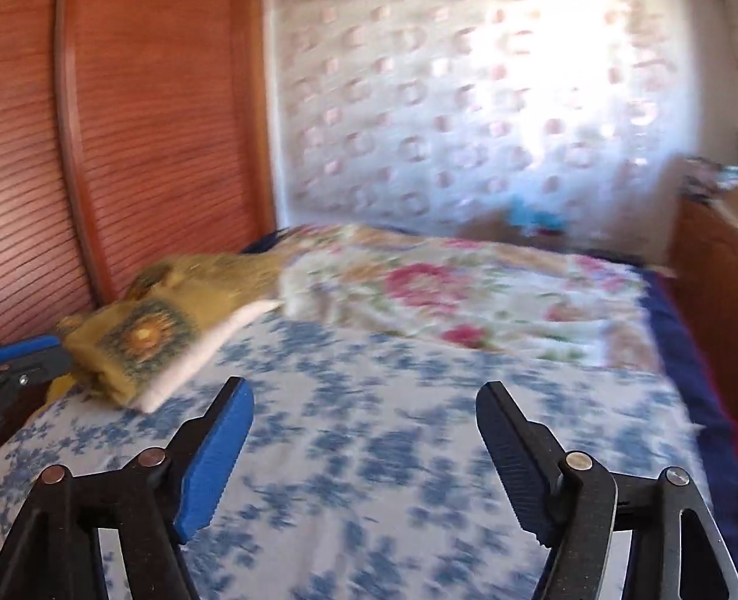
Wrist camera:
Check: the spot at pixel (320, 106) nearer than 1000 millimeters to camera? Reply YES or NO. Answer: NO
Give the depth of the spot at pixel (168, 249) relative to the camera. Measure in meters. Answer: Approx. 0.974 meters
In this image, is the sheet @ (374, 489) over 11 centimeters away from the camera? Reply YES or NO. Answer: YES
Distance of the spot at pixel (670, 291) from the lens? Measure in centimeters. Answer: Approx. 104.1 centimeters
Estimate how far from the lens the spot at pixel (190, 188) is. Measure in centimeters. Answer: Approx. 101.4 centimeters
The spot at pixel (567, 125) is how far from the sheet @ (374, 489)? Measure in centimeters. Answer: Approx. 198.0 centimeters
